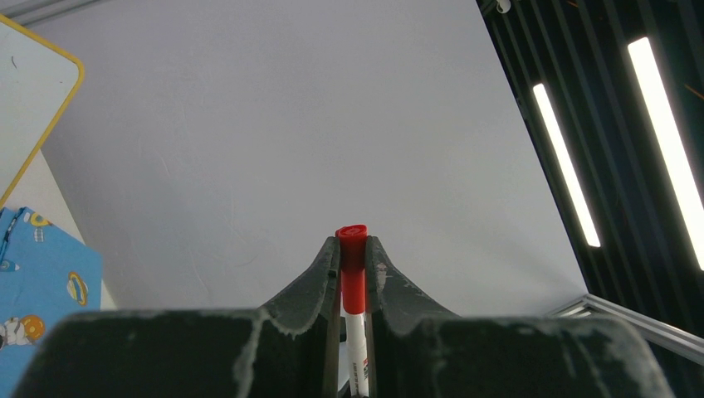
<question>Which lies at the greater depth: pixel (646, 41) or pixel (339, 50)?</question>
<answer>pixel (646, 41)</answer>
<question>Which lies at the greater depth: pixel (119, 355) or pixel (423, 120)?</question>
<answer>pixel (423, 120)</answer>
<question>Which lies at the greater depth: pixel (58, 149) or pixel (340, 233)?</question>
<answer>pixel (58, 149)</answer>
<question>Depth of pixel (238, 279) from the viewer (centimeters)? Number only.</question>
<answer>75.9</answer>
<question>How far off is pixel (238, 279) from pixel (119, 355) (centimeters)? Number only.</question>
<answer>77.8</answer>
